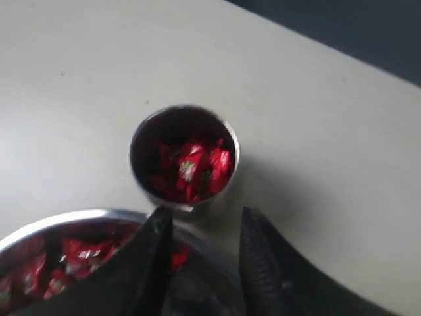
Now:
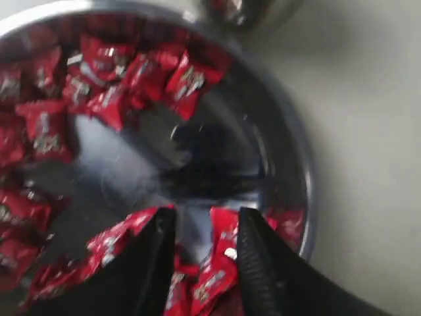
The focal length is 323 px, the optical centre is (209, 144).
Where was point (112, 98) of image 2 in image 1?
hidden
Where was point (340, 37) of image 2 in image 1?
[283, 210]
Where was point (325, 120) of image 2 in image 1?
hidden
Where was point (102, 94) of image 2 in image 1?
hidden
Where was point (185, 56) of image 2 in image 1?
hidden
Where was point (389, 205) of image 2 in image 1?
out of view
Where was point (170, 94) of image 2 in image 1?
hidden
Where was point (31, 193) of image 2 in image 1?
out of view
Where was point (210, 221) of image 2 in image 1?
out of view
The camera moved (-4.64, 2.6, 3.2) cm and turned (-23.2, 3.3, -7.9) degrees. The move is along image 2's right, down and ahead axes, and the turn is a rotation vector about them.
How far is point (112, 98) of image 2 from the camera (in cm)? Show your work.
In image 1: hidden, so can't triangulate
Depth ≈ 19.8 cm
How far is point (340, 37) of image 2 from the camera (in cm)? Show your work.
In image 1: (283, 210)
Lens distortion: small
Corrected for the turn = (283, 210) rotated by (23.2, -3.3, 7.9) degrees = (263, 86)
Shift in x = 263 - 340 = -77 px
Pixels from centre = 263 - 209 = 54 px
Depth = (focal length × move right - pixels from centre × move ahead) / shift = (323 × (-4.64) - 54 × 3.2) / (-77) = (-1498.72 - 172.8) / (-77) = -1671.52 / (-77) = 21.7 cm
